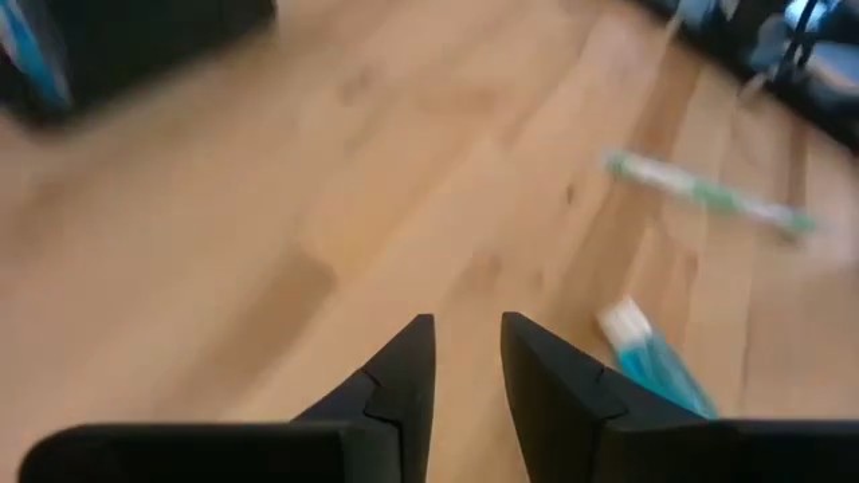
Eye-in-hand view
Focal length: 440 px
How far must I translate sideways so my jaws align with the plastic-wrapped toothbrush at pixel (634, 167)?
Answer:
Right by 14.0 centimetres
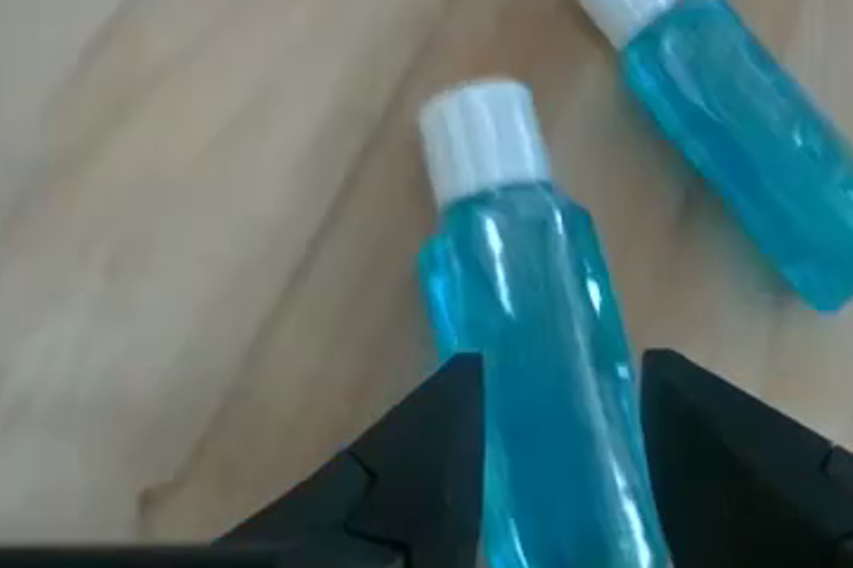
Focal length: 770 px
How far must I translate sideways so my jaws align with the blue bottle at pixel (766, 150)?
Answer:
Right by 4.4 centimetres
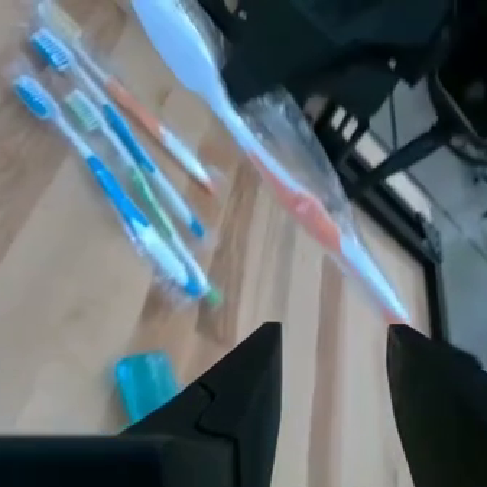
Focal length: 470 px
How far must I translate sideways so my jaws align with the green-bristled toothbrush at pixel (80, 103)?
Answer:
Left by 16.1 centimetres
